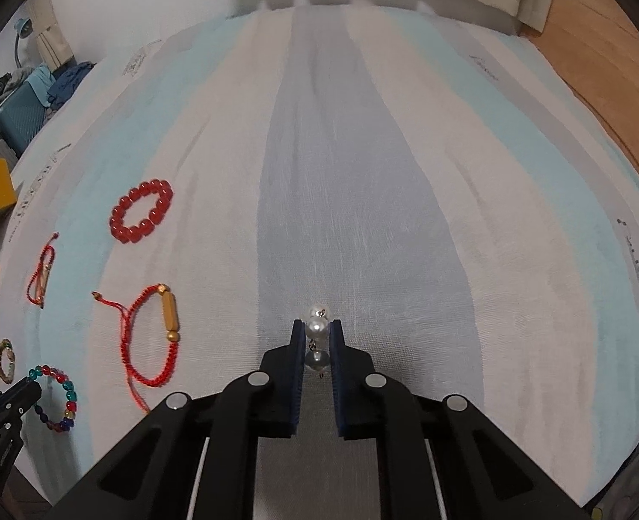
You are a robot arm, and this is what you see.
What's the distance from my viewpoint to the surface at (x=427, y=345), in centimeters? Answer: Looks like 15.3 cm.
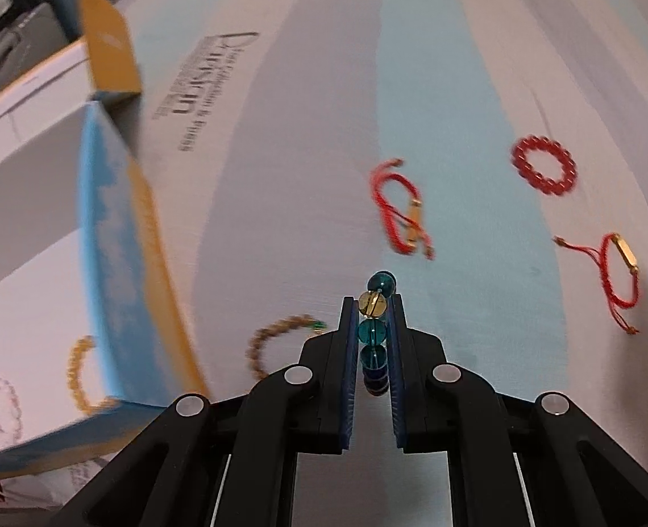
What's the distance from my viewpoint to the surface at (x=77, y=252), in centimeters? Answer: Looks like 29.4 cm.
